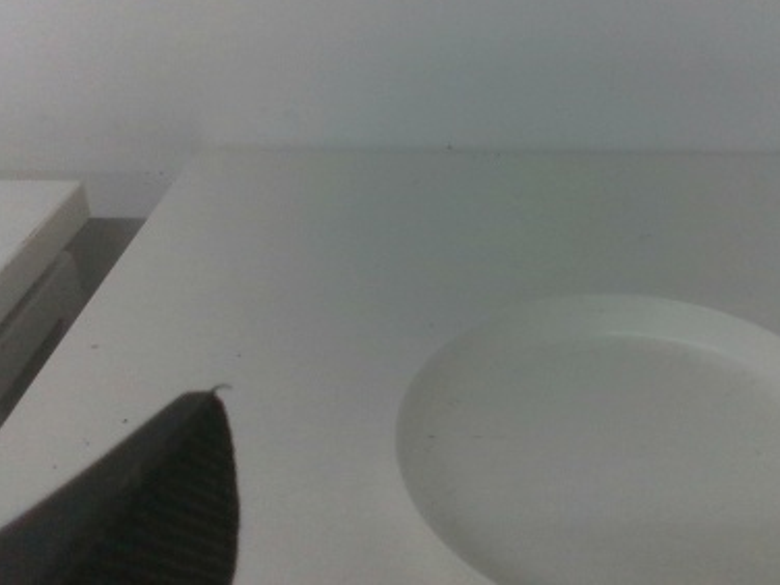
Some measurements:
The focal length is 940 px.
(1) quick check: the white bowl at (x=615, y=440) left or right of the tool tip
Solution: Right
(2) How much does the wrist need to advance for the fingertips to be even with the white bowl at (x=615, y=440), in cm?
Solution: Around 21.7 centimeters
